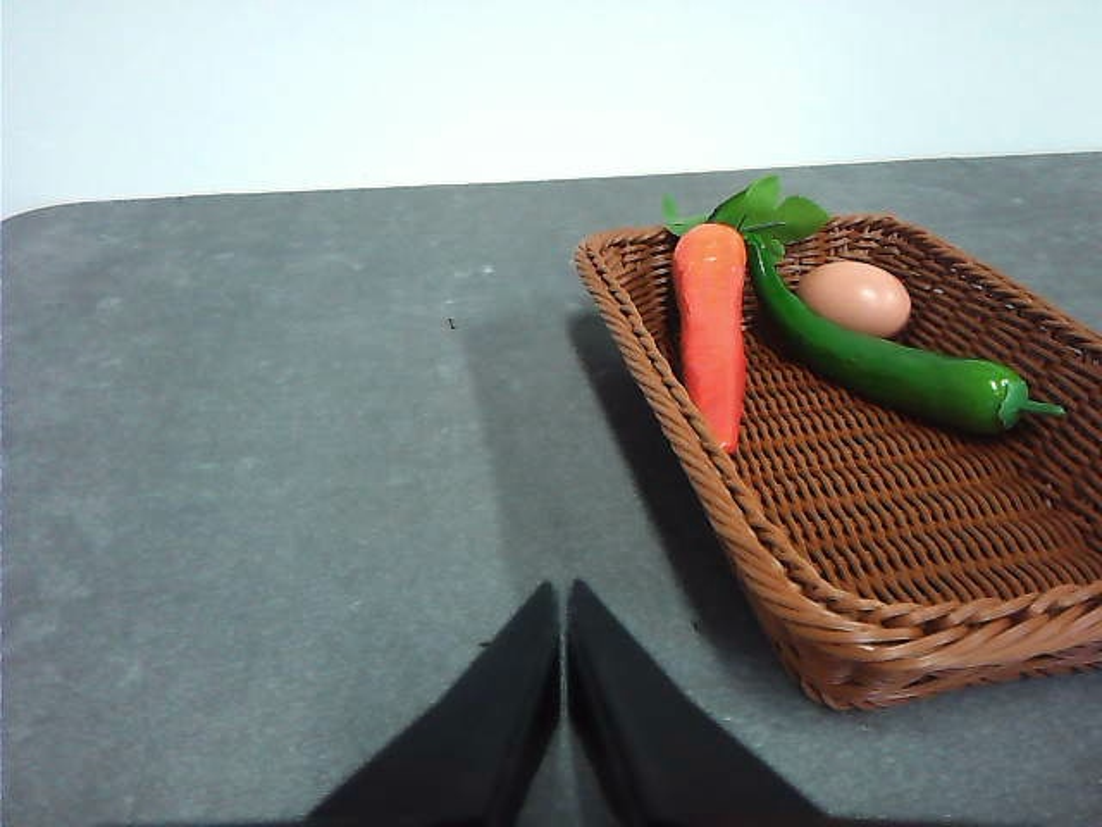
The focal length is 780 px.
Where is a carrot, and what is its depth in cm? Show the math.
Position in the image: (710, 254)
Edge pixels: (681, 337), (741, 337)
Span in the image = 741 - 681 = 60 px
Actual span ~ 2.8 cm
Depth = focal length * actual span / span in the image = 780 * 2.8 / 60 = 36.4 cm
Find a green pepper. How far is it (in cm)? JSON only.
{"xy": [966, 395], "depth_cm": 33.3}
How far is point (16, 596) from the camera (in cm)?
28.9
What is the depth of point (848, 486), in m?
0.325
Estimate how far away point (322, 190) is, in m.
0.703
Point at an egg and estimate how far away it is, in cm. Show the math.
Position in the image: (854, 293)
Edge pixels: (803, 277), (909, 312)
Span in the image = sqrt((909 - 803)**2 + (312 - 277)**2) = 112 px
Actual span ~ 5.7 cm
Depth = focal length * actual span / span in the image = 780 * 5.7 / 112 = 39.7 cm
